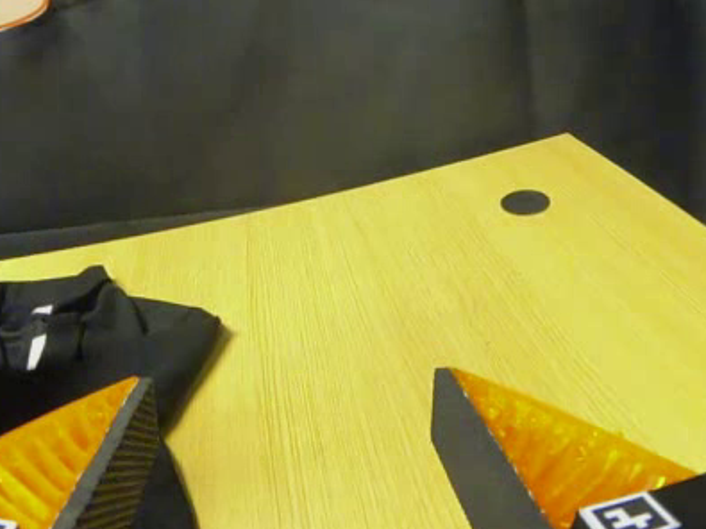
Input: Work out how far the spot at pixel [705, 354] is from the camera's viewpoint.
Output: Approximately 38.2 cm.
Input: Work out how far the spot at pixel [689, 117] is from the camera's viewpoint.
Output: Approximately 83.2 cm.
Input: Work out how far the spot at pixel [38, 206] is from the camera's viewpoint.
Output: Approximately 84.7 cm.
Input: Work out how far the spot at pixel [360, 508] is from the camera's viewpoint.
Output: Approximately 33.5 cm.
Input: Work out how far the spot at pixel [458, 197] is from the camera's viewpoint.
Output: Approximately 67.2 cm.
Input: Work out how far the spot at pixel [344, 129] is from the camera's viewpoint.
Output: Approximately 80.3 cm.
